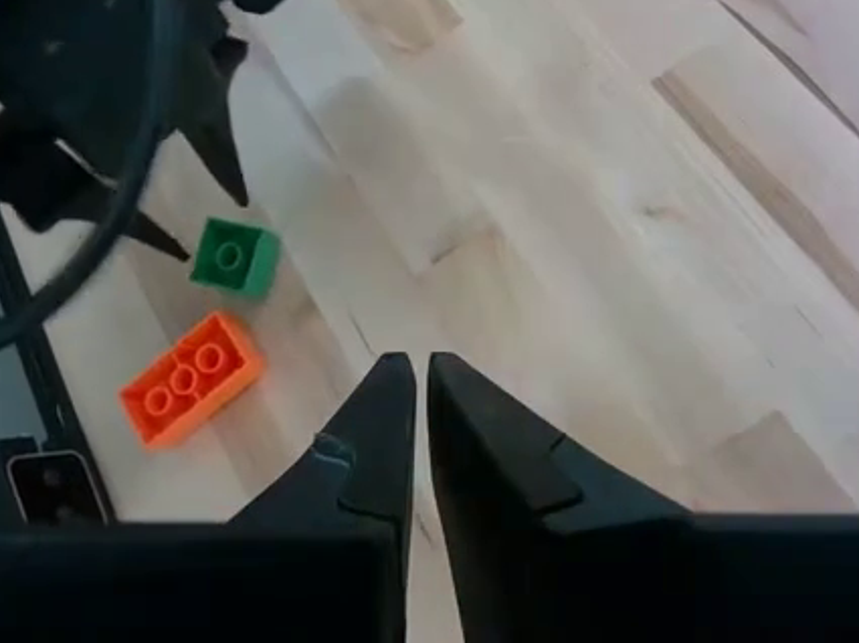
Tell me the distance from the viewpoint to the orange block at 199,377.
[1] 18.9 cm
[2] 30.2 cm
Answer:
2
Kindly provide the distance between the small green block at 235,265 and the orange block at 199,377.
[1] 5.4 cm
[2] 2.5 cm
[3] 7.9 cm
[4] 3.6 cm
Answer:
1
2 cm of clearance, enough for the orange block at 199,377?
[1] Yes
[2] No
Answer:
2
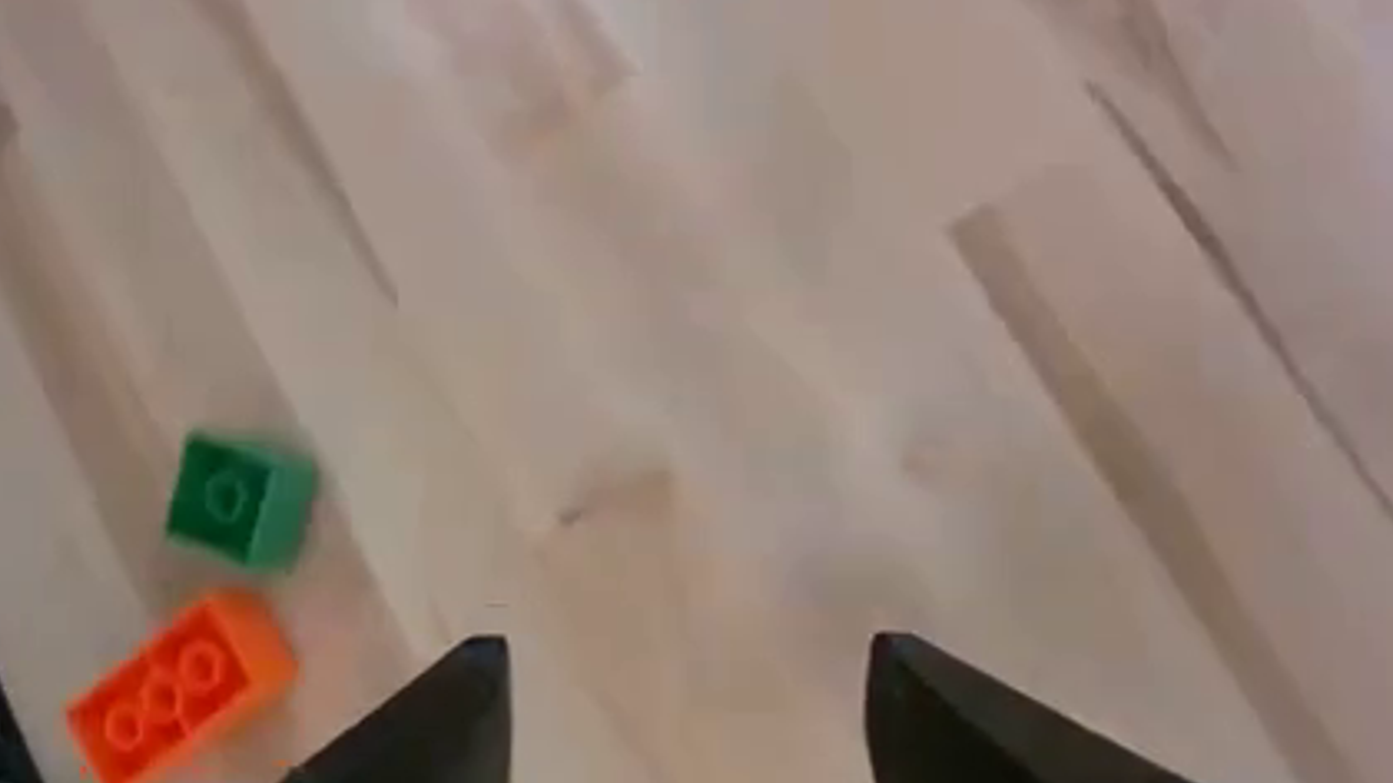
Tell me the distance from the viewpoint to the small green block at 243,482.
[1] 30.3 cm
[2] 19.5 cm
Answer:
1
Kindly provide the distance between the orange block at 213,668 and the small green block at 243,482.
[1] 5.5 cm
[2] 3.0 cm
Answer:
1
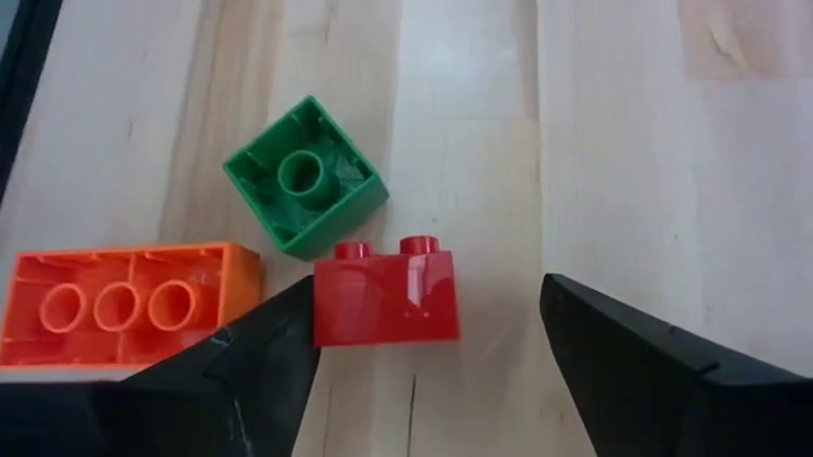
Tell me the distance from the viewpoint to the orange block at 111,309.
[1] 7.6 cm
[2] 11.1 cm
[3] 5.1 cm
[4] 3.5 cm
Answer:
2
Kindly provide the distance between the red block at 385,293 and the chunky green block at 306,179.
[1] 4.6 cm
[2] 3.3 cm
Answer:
1
